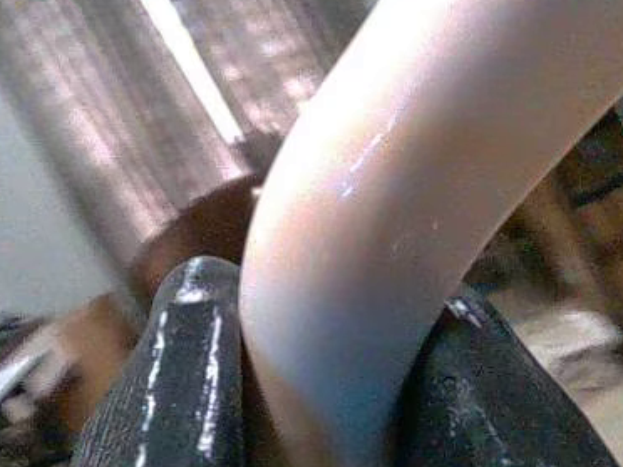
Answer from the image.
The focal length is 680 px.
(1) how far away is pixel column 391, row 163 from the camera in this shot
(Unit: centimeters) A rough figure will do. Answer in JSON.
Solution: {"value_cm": 6}
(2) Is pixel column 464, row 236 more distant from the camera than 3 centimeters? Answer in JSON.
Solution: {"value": true}
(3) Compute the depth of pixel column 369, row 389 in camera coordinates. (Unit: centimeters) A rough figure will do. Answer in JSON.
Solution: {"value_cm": 7}
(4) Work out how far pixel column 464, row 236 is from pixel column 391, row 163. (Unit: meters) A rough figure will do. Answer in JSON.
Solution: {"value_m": 0.01}
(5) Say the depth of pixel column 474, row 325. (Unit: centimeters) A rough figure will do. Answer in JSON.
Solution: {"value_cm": 7}
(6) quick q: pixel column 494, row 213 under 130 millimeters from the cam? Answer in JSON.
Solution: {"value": true}
